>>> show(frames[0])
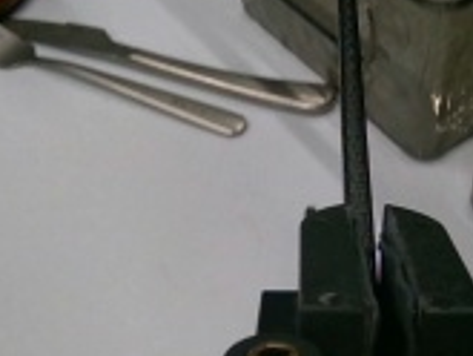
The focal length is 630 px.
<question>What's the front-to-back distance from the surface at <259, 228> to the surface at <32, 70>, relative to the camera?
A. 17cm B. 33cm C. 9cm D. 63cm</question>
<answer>C.</answer>
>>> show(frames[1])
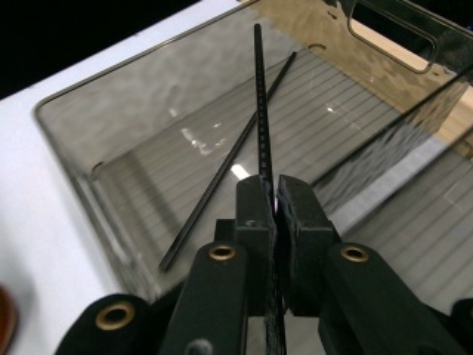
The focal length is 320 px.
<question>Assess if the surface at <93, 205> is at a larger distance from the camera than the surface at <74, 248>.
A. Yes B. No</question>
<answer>B.</answer>
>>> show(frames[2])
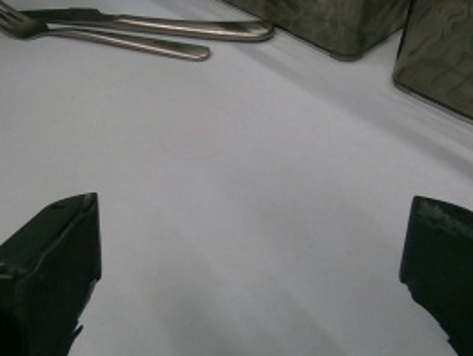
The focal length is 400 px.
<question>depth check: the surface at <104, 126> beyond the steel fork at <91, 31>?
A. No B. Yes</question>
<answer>A.</answer>
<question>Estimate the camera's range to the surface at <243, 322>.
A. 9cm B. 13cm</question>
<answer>B.</answer>
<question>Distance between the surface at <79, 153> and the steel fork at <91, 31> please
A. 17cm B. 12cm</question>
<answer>B.</answer>
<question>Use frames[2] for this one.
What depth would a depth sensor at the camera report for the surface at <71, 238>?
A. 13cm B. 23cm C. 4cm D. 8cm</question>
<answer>D.</answer>
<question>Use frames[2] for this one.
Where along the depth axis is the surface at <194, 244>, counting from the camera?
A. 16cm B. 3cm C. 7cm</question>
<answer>A.</answer>
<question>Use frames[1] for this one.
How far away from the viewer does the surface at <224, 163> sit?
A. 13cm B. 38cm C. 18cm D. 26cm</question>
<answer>D.</answer>
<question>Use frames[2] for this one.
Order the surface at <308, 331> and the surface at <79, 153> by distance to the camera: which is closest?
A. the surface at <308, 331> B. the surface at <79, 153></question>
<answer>A.</answer>
